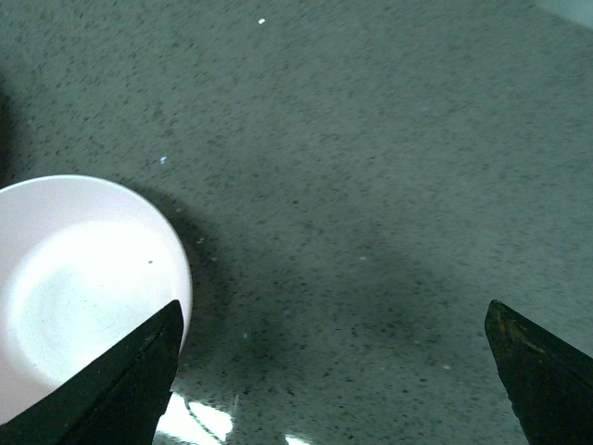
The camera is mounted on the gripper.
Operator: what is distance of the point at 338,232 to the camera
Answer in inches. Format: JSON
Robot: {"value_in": 9.3}
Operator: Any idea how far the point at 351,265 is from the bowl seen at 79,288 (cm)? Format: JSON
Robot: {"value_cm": 16.0}
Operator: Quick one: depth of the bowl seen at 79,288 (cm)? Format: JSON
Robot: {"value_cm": 20.8}
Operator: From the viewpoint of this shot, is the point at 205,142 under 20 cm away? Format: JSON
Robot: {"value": false}
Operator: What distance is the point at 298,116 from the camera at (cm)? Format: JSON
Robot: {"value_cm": 25.8}
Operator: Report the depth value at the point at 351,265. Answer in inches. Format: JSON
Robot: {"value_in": 9.1}
